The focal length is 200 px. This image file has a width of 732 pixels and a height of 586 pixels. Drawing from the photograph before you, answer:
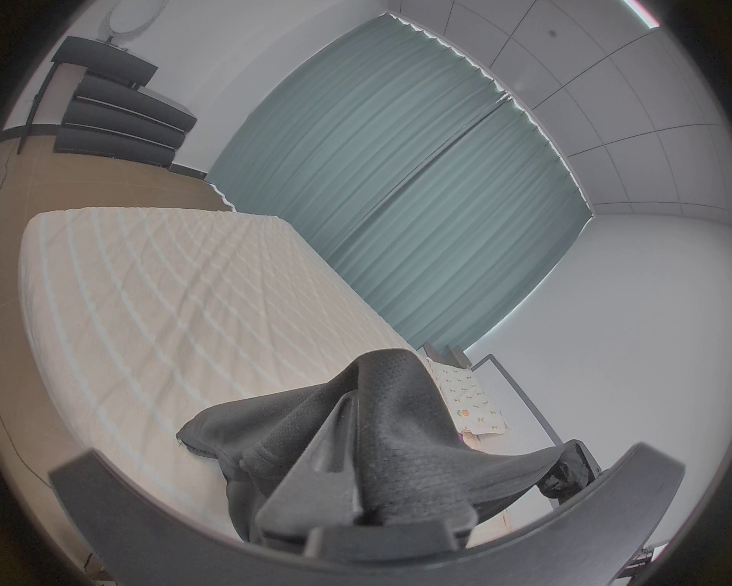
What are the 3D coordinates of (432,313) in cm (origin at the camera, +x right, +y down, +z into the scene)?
(64.9, 20.3, 185.5)

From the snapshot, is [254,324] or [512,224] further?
[512,224]

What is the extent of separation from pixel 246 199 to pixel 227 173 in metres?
0.414

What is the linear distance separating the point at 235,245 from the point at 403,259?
1365mm

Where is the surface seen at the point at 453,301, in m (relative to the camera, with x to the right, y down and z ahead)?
(0.854, 0.088, 1.807)

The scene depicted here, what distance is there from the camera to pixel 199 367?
11.67 inches

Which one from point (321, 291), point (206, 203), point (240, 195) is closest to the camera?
point (321, 291)

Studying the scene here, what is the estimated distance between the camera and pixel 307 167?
1.580m

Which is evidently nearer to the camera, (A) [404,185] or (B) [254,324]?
(B) [254,324]

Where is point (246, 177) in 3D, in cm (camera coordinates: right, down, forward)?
(-119.1, -115.7, 164.2)

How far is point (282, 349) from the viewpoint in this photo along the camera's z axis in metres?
0.517

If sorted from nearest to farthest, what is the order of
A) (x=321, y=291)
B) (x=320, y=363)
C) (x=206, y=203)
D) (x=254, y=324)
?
1. (x=254, y=324)
2. (x=320, y=363)
3. (x=321, y=291)
4. (x=206, y=203)

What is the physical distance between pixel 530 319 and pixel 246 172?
3.068 m

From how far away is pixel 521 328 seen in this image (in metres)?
1.474

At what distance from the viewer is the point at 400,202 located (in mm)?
1603

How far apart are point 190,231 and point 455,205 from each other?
182.9cm

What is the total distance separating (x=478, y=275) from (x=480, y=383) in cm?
97.7

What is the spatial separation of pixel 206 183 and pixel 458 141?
2.650 m

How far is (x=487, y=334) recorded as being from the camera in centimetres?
180.1

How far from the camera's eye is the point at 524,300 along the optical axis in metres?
1.680

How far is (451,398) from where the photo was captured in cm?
112.0

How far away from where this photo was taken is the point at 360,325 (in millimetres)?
1087

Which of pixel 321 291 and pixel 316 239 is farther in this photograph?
pixel 316 239
